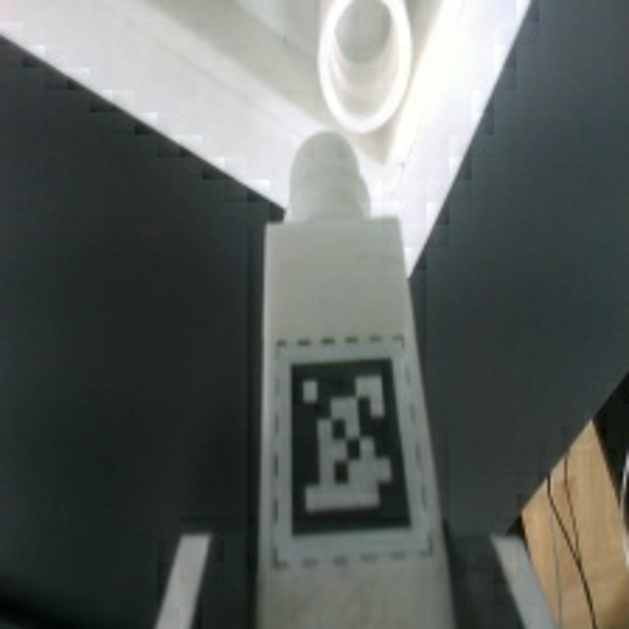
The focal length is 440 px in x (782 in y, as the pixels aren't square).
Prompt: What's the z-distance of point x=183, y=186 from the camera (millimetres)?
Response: 207

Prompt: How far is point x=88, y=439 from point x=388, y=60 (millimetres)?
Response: 226

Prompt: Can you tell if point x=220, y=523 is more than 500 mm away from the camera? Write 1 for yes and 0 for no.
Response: 0

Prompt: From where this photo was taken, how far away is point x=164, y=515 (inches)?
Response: 12.2

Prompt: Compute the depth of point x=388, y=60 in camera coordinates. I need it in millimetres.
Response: 168

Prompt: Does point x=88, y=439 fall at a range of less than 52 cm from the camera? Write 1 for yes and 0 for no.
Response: 1

